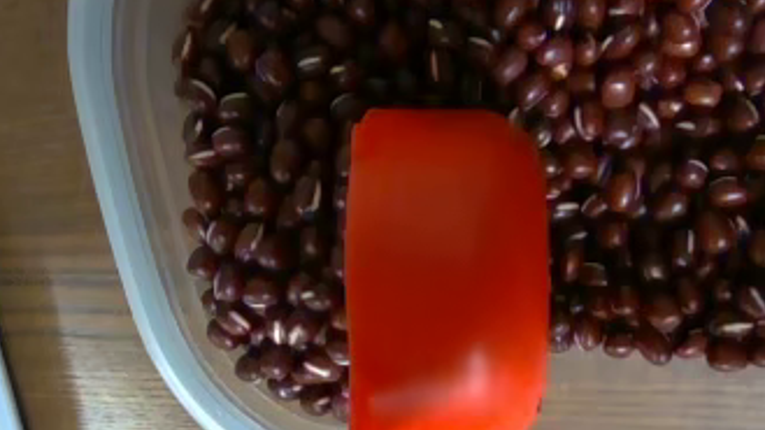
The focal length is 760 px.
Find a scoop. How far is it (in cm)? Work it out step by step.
Location: (449, 219)
Opposite edges: (352, 344), (548, 347)
Span in the image = √((548 − 352)² + (347 − 344)²) = 196 px
Real span ≈ 2.8 cm
Depth = focal length × real span ÷ span in the image = 760 × 2.8 ÷ 196 = 10.9 cm
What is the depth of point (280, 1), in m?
0.134
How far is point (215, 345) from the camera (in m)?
0.146
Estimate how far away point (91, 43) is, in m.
0.128
